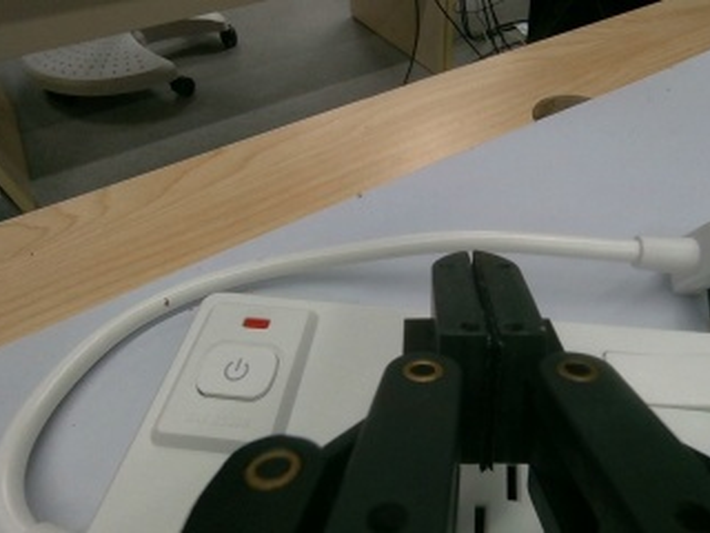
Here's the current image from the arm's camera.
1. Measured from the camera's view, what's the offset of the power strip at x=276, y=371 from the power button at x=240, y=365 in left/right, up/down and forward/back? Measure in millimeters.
Right by 9 mm, down by 2 mm and back by 0 mm
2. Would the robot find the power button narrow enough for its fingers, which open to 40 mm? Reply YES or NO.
YES
